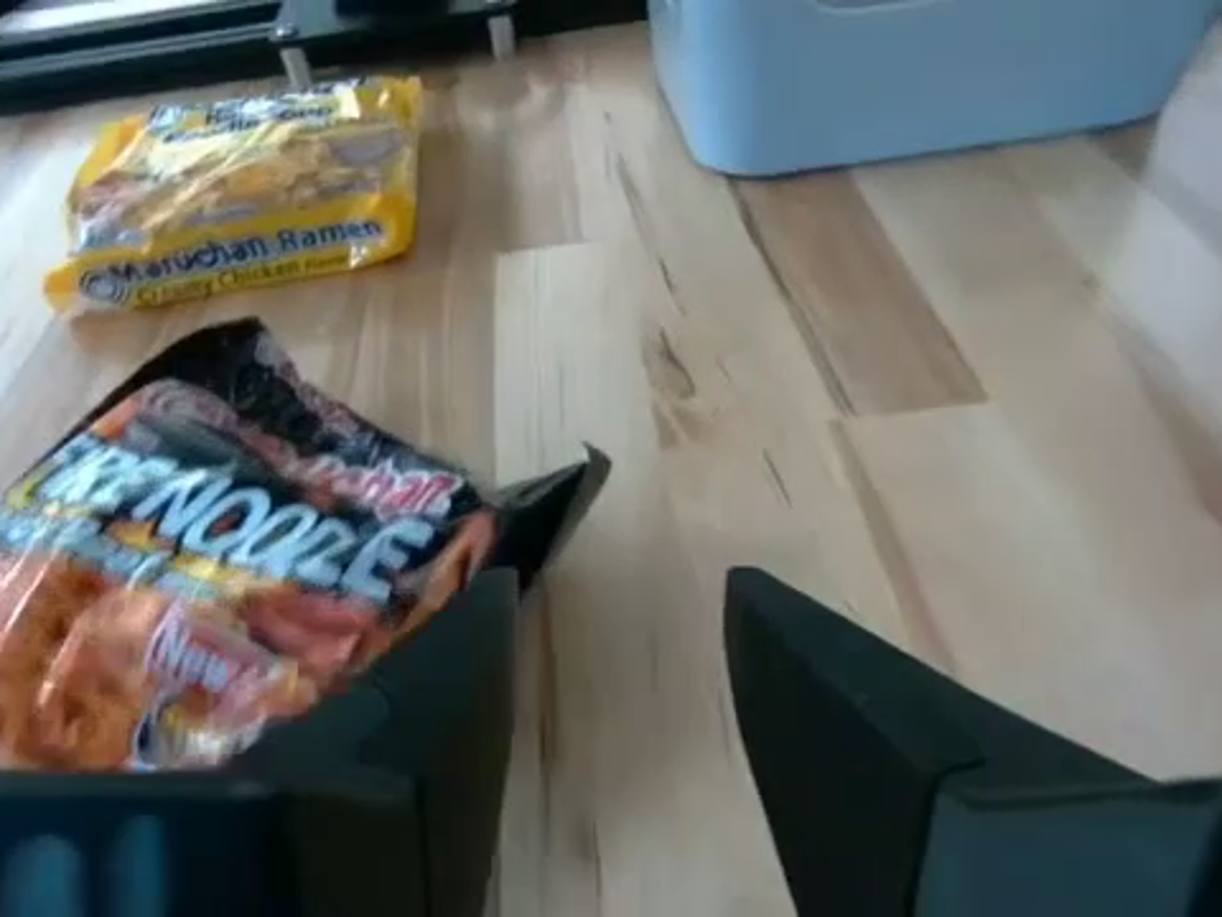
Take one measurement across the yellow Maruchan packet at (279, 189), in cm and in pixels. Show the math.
True size ≈ 12.4 cm
Edges: (67, 218), (413, 171)
Size in the image = √((413 - 67)² + (218 - 171)²) = 349 px
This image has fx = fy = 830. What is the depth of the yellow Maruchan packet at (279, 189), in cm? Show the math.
Distance from the camera = focal length × true size / size in the image = 830 × 12.4 / 349 = 29.5 cm
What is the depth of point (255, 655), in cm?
14.1
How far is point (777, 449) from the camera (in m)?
0.215
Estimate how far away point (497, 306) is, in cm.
27.3
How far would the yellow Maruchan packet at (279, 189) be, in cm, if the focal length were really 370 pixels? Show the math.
Distance from the camera = focal length × true size / size in the image = 370 × 12.4 / 349 = 13.1 cm
